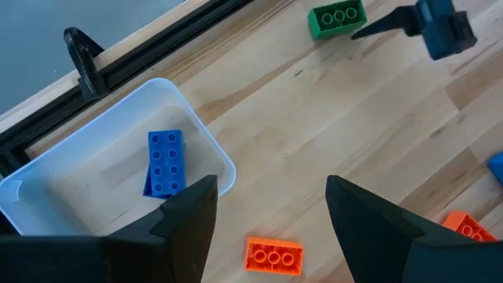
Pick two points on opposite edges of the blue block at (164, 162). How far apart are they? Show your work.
Real span ≈ 3.4 cm
Edges: (150, 163), (184, 161)
Apparent span = √((184 - 150)² + (163 - 161)²) = 34 px
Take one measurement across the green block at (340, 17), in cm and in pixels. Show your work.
Real span ≈ 6.8 cm
Edges: (309, 24), (365, 13)
Apparent span = √((365 - 309)² + (24 - 13)²) = 57 px
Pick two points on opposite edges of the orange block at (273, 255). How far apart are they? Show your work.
Real span ≈ 6.5 cm
Edges: (245, 253), (302, 259)
Apparent span = √((302 - 245)² + (259 - 253)²) = 57 px
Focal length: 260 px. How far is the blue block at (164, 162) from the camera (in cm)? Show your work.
Depth = focal length × real span / apparent span = 260 × 3.4 / 34 = 26.0 cm
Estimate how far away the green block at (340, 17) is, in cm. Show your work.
Depth = focal length × real span / apparent span = 260 × 6.8 / 57 = 31.0 cm
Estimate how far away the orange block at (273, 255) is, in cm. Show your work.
Depth = focal length × real span / apparent span = 260 × 6.5 / 57 = 29.6 cm
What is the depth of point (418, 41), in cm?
33.6
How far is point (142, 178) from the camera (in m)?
0.292
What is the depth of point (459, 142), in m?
0.336
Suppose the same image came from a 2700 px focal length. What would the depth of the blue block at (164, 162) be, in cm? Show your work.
Depth = focal length × real span / apparent span = 2700 × 3.4 / 34 = 270.0 cm
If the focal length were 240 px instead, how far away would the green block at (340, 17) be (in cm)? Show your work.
Depth = focal length × real span / apparent span = 240 × 6.8 / 57 = 28.6 cm
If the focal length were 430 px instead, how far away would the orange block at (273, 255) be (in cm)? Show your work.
Depth = focal length × real span / apparent span = 430 × 6.5 / 57 = 49.0 cm
